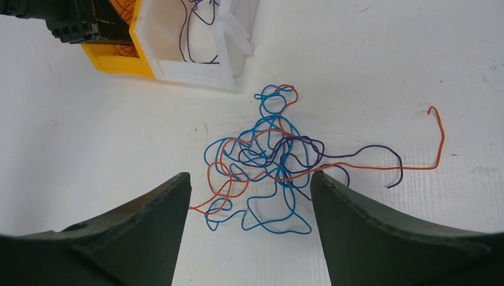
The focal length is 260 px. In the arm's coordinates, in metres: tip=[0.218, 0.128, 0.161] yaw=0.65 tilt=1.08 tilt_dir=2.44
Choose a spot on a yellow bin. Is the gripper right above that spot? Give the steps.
Yellow bin: at (110, 62)
Where the gripper would land: (296, 179)
Error right in the picture ~ -0.261 m
Error up in the picture ~ 0.169 m
Picture right, in the arm's axes = (cos(yaw), sin(yaw)) = (cos(0.65), sin(0.65)) = (0.796, 0.605)
Picture up, in the arm's axes = (-sin(yaw), cos(yaw)) = (-0.605, 0.796)
Move = error right * picture right + error up * picture up = -0.261 * (0.796, 0.605) + 0.169 * (-0.605, 0.796) = (-0.310, -0.023) m
Goal = tip + move = (0.218, 0.128) + (-0.310, -0.023) = (-0.092, 0.105) m
Length of the move = sqrt((-0.310)**2 + (-0.023)**2) = 0.311 m
Lined up (within 0.02 m)? 0.311 >= 0.02, so no
